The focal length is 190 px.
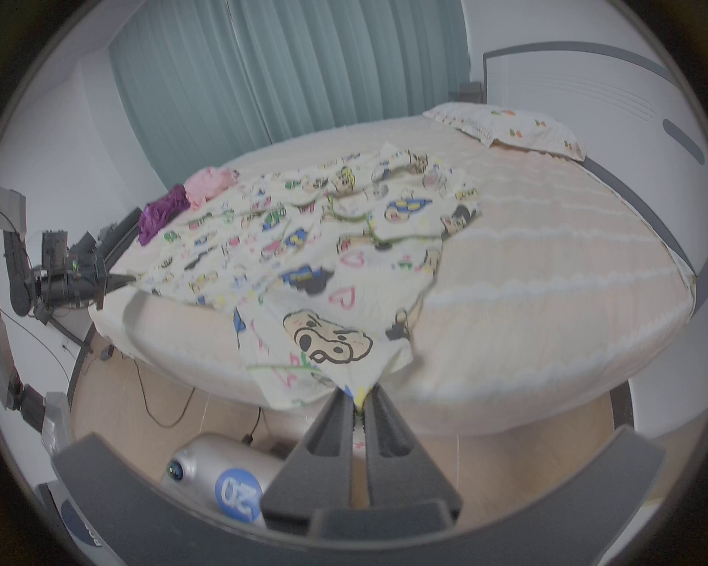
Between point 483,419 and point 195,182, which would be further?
point 195,182

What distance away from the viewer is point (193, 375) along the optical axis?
0.192 meters

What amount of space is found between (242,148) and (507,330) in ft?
6.831

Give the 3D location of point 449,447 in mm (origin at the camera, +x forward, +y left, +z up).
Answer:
(348, -234, -403)

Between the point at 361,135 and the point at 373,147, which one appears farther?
the point at 361,135

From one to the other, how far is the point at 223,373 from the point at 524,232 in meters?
0.355

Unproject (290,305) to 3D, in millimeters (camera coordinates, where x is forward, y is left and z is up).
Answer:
(140, 48, -17)

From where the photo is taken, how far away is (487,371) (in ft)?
0.361

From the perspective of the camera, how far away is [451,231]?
188 mm

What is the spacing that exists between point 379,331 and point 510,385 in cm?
10.8

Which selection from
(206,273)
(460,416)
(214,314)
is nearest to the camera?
(460,416)

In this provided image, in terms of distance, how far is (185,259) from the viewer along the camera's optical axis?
0.876 feet

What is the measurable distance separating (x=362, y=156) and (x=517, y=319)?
409mm

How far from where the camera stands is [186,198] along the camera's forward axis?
0.557 meters

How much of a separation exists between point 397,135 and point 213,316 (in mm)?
737

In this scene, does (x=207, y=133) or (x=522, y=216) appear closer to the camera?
(x=522, y=216)

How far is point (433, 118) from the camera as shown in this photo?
0.739m

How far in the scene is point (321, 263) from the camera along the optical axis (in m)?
0.185

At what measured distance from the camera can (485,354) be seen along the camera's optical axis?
0.115m

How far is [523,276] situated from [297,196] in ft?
1.119

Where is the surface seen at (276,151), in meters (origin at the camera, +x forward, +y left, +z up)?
(0.846, 0.410, 0.695)

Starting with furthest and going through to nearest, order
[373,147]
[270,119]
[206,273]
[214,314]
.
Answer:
[270,119] → [373,147] → [206,273] → [214,314]

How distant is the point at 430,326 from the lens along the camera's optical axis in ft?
0.445
